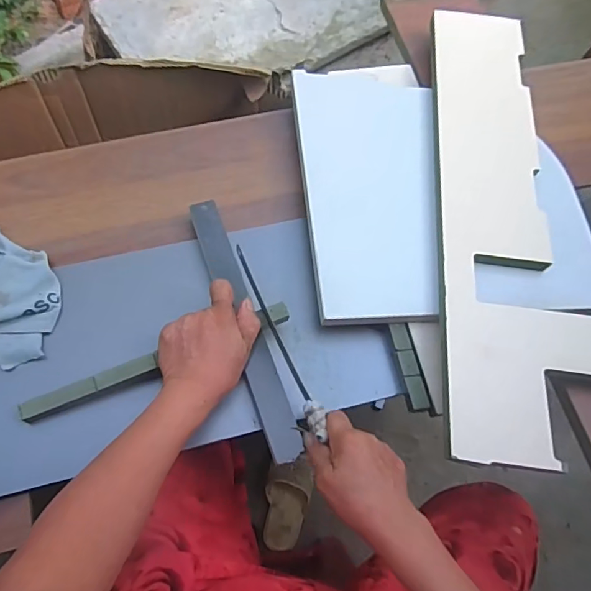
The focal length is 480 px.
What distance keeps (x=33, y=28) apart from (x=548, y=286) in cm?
170.2

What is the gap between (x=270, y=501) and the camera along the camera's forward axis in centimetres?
95.9

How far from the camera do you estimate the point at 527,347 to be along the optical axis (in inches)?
19.37

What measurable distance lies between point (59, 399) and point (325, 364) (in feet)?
0.90

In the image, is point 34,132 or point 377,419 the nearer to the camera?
point 34,132

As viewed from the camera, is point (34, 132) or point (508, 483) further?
point (508, 483)

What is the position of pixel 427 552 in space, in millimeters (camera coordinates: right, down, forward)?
(98, 194, 361)

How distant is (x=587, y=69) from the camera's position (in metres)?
0.79

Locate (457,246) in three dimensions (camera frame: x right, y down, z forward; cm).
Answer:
(16.9, -4.9, 54.0)

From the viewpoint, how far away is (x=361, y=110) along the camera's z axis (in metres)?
0.66

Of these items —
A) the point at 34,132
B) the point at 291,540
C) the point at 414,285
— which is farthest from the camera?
the point at 291,540

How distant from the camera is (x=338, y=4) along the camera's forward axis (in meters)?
1.55

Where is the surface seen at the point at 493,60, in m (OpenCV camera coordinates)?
(0.252, -0.301, 0.682)

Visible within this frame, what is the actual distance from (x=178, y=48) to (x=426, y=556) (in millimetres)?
1450

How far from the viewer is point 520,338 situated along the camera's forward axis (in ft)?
1.63

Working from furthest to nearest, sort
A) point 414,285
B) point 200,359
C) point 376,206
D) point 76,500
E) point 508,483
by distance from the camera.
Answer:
1. point 508,483
2. point 376,206
3. point 414,285
4. point 200,359
5. point 76,500

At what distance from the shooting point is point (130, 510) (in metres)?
0.34

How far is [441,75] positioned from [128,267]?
18.19 inches

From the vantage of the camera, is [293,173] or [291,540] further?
[291,540]

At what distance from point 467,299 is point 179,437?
12.53 inches

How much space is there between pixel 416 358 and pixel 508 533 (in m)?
0.25

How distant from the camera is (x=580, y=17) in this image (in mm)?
1622

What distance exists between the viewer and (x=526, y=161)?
60.9 centimetres
